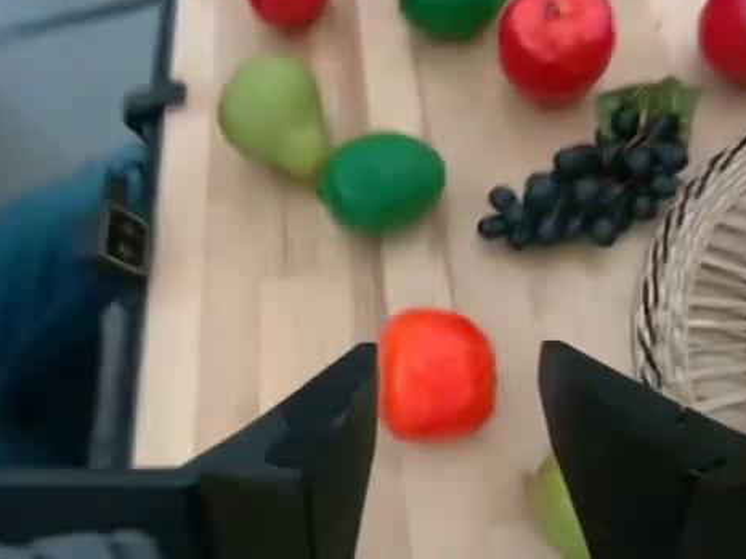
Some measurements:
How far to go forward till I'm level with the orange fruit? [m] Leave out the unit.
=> 0.135
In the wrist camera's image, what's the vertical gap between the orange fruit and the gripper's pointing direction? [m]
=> down 0.087
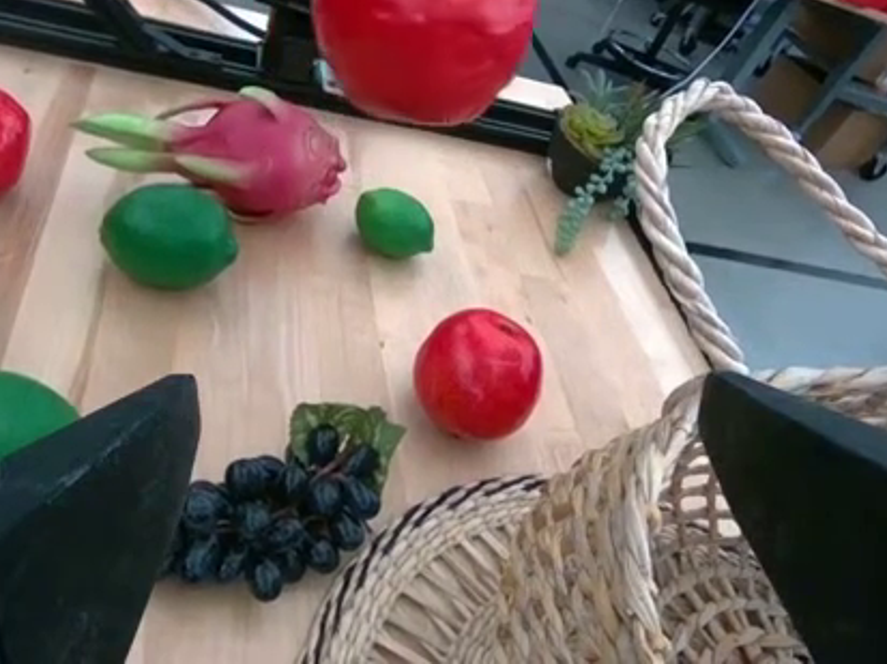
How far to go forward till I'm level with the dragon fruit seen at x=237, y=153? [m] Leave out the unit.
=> 0.389
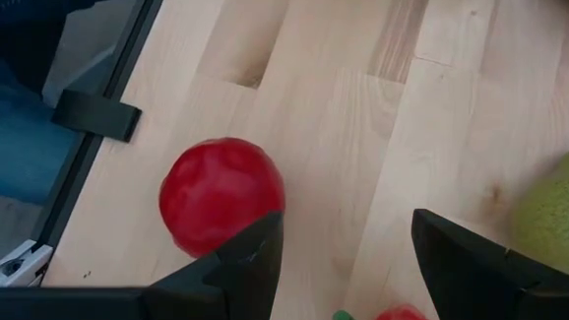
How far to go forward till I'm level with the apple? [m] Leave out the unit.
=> 0.039
